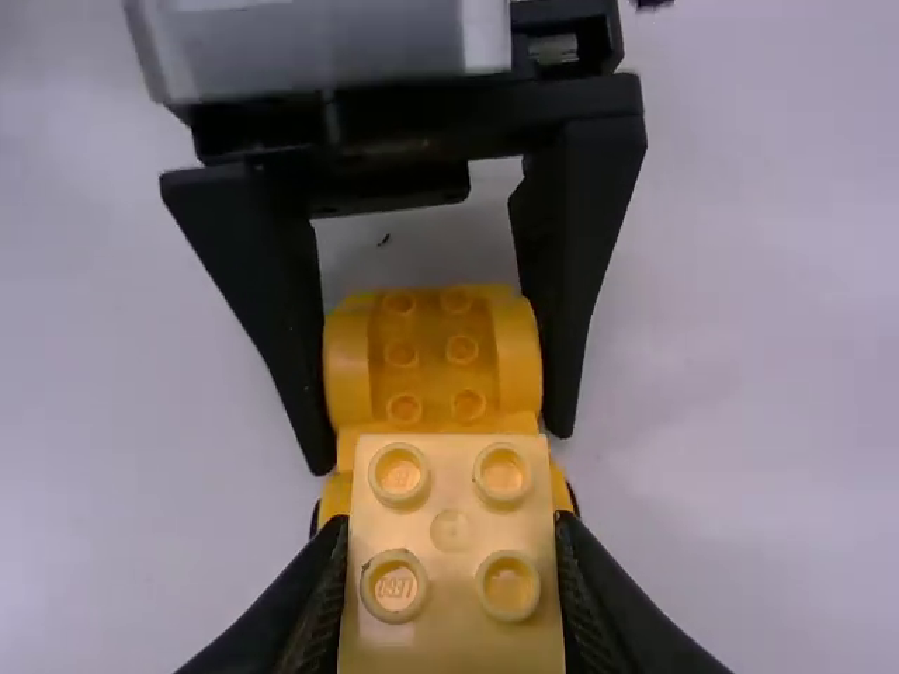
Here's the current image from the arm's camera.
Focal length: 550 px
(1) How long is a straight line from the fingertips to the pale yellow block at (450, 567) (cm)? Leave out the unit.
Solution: 1.5
